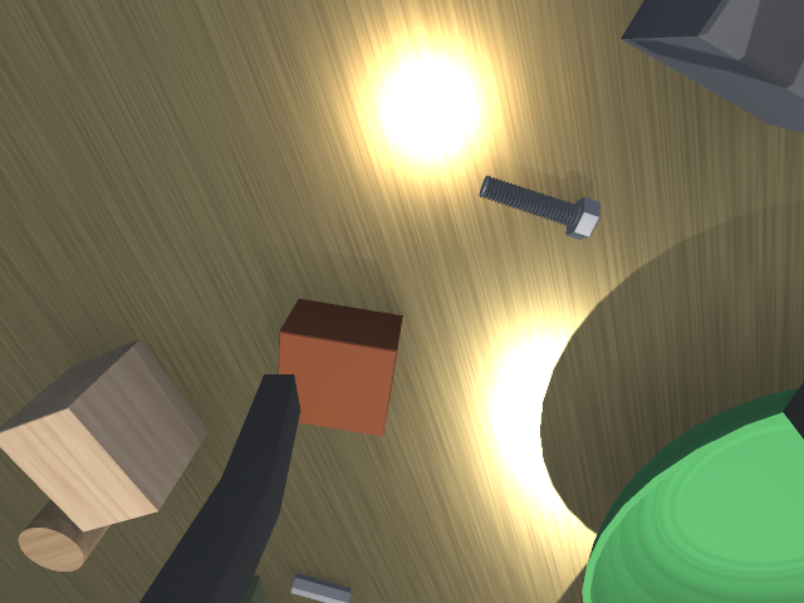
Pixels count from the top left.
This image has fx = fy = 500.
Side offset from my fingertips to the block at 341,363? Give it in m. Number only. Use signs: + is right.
-0.053
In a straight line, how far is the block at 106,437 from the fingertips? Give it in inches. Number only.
6.6
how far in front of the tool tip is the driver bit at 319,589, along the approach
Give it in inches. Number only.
2.0
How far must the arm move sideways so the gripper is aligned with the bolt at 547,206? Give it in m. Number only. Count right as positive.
+0.018
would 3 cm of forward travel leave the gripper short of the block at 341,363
yes
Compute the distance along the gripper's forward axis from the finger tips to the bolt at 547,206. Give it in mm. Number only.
81
